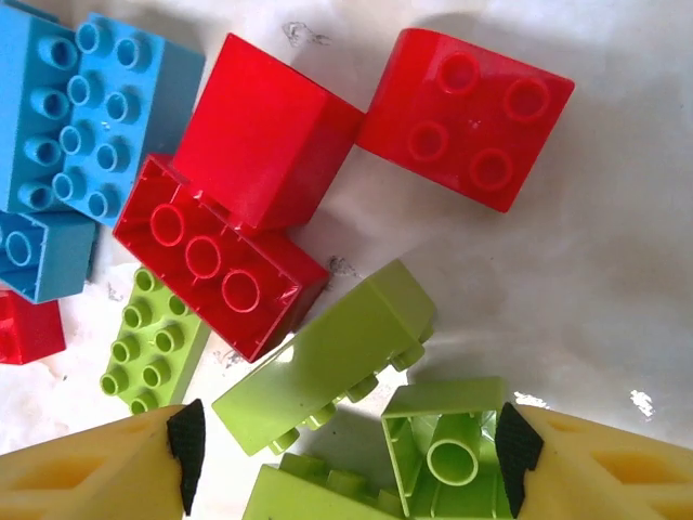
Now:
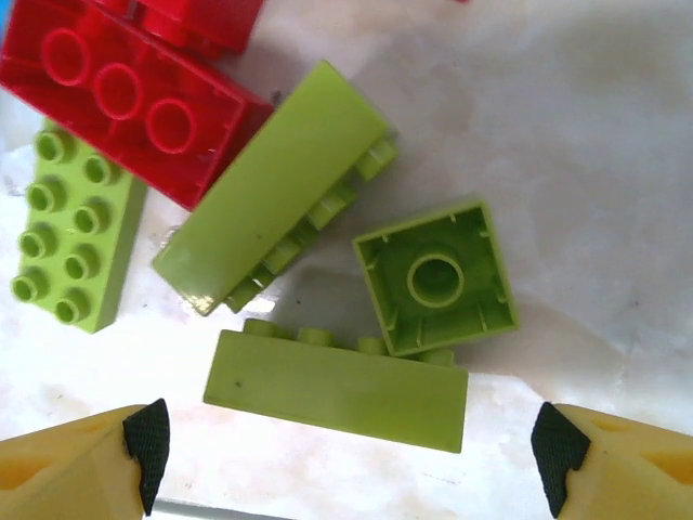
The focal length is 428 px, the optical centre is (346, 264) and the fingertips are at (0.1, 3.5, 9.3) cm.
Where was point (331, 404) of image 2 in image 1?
out of view
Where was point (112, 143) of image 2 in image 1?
[193, 293]
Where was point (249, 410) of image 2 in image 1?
out of view
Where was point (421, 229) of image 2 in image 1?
[443, 416]
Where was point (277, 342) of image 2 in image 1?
[308, 486]
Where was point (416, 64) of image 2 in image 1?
[457, 252]
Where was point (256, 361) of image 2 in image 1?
[288, 499]
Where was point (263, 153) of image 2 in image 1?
[311, 342]
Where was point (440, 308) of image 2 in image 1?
[454, 486]
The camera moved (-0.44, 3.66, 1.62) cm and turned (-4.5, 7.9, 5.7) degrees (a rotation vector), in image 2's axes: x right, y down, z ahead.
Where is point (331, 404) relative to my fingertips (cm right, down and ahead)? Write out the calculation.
Match in image 1: out of view, so can't triangulate
Depth by eye ≈ 10.5 cm
Right of the camera = (x - centre x) × depth / focal length = (331 - 346) × 10.5 / 428 = -0.4 cm
Down from the camera = (y - centre y) × depth / focal length = (404 - 264) × 10.5 / 428 = 3.4 cm
From the fingertips = (right, down, depth) - fingertips = (-0.4, 3.4, 10.5) - (0.1, 3.5, 9.3) = (-0.5, -0.1, 1.2) cm
Between the fingers? maybe
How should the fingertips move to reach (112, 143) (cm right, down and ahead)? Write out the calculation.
Match in image 1: (193, 293)
Lens distortion: small
Without the rotation = (193, 293) rotated by (4.5, -7.9, -5.7) degrees = (126, 279)
Disparity in y = 279 - 143 = 136 px
Pixels from centre = 279 - 264 = 15 px
Depth = (focal length × move down - pixels from centre × move ahead) / disparity = (428 × 3.66 - 15 × 1.62) / 136 = (1566.48 - 24.3) / 136 = 1542.18 / 136 = 11.3 cm
Right of the camera = (x - centre x) × depth / focal length = (112 - 346) × 11.3 / 428 = -6.2 cm
Down from the camera = (y - centre y) × depth / focal length = (143 - 264) × 11.3 / 428 = -3.2 cm
From the fingertips = (right, down, depth) - fingertips = (-6.2, -3.2, 11.3) - (0.1, 3.5, 9.3) = (-6.3, -6.7, 2.0) cm
Between the fingers? no
